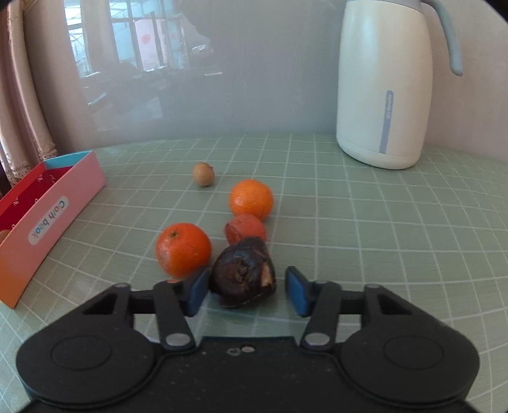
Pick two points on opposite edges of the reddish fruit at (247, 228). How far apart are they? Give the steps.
Actual size ≈ 3.0 cm
Edge pixels: (224, 230), (264, 227)
Size in the image = √((264 − 224)² + (230 − 227)²) = 40 px
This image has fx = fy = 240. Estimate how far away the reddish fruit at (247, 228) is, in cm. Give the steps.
Depth = focal length × actual size / size in the image = 240 × 3.0 / 40 = 18.0 cm
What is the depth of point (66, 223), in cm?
23.4
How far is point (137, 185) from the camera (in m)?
0.290
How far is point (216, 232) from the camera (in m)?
0.211
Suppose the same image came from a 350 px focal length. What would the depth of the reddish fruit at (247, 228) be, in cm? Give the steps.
Depth = focal length × actual size / size in the image = 350 × 3.0 / 40 = 26.2 cm
